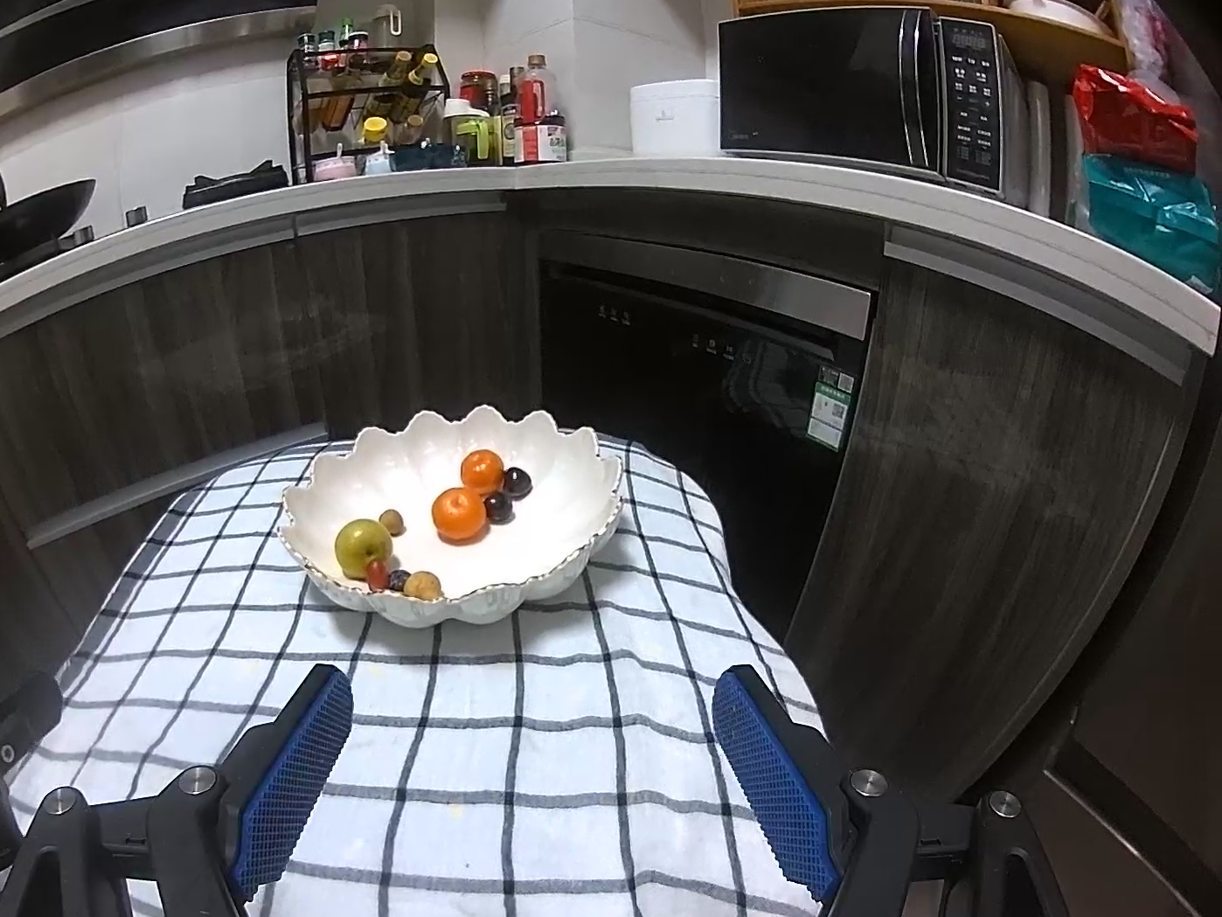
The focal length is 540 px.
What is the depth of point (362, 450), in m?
0.51
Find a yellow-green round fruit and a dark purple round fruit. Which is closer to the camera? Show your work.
Yellow-green round fruit: at (361, 542), depth: about 40.5 cm
Dark purple round fruit: at (517, 487), depth: about 50.9 cm
Depths: 40.5 < 50.9
Closer to the camera: yellow-green round fruit
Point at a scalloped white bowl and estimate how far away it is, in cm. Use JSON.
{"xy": [531, 558], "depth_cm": 44.4}
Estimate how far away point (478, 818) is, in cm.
26.0
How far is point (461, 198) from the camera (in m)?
0.76
